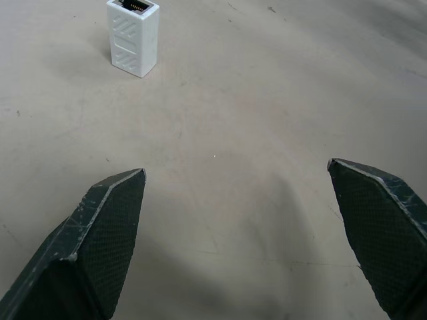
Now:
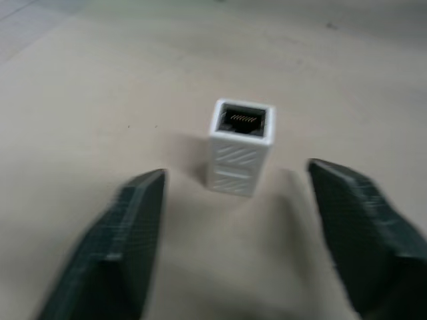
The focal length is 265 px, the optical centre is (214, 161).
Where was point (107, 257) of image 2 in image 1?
on the gripper
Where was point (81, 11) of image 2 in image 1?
out of view
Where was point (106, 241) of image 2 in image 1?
on the gripper
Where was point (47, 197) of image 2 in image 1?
out of view
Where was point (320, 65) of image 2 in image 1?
[237, 26]
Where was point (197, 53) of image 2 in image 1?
out of view
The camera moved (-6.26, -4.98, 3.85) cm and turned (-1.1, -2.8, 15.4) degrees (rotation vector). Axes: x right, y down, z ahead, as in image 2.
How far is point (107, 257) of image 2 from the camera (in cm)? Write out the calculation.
Match in image 1: it moves with the camera, so can't triangulate
Depth by eye ≈ 5.8 cm
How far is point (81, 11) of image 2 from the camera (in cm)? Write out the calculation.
Match in image 1: out of view, so can't triangulate
Depth by eye ≈ 19.0 cm
